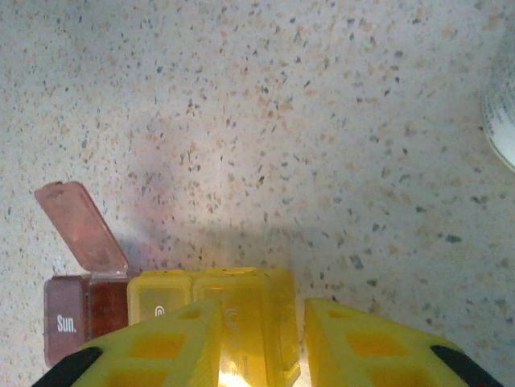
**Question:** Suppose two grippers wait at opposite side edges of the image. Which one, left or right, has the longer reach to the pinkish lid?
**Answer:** Right.

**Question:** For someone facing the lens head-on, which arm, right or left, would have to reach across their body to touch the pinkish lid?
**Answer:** Left.

